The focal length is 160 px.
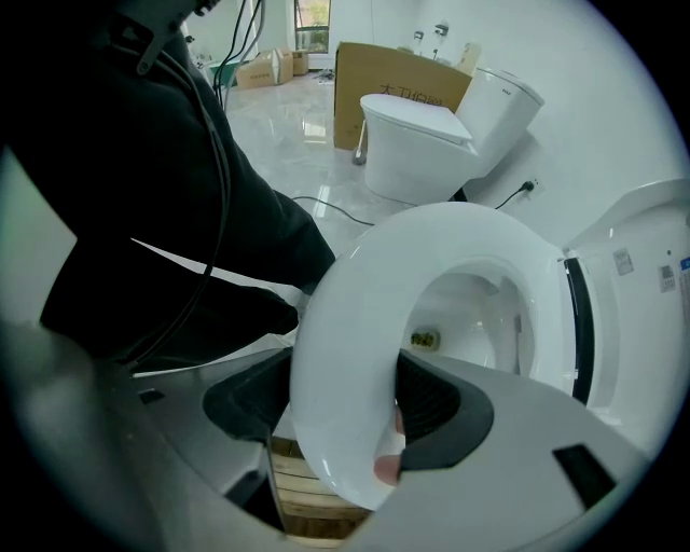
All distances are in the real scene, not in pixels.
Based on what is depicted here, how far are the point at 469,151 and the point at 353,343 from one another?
2.480 feet

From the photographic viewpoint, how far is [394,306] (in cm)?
7.7

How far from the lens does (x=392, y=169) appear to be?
0.62m

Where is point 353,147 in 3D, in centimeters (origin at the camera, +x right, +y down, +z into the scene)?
(5.7, -80.7, 90.5)

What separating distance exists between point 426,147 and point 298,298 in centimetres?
74.2

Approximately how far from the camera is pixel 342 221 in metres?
0.72

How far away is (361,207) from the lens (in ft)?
2.49

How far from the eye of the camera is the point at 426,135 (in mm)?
425

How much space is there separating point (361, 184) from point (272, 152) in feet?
2.11

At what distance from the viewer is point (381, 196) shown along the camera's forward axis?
2.615ft

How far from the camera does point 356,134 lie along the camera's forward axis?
817mm

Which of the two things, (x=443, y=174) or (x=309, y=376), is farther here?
(x=443, y=174)

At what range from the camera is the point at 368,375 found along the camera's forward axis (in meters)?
0.07

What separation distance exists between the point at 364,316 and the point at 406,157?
0.70 m

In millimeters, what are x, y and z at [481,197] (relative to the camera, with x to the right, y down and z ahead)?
(691, -373, 637)

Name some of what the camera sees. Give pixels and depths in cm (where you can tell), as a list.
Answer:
- toilet bowl (480, 313)
- toilet seat (345, 356): 7.0 cm
- lid (636, 270)

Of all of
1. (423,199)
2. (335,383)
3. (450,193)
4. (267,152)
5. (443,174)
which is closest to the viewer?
(335,383)

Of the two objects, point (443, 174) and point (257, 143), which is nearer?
point (443, 174)
